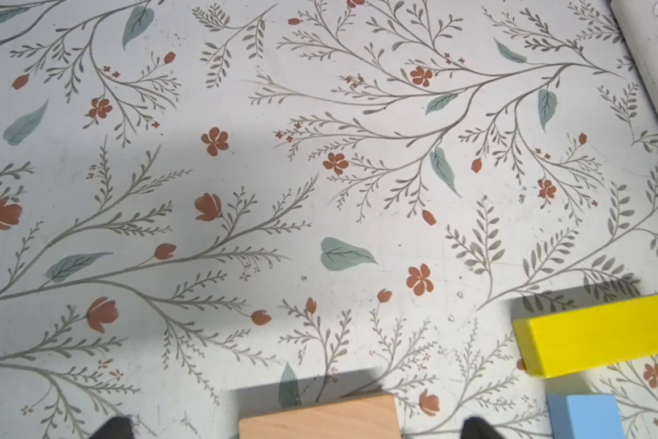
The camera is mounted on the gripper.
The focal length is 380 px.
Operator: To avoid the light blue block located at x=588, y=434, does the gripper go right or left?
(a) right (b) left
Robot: (b) left
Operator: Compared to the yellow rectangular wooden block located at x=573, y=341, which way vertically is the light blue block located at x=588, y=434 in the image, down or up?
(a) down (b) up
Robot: (a) down
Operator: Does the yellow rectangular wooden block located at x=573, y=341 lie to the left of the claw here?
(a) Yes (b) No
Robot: (b) No
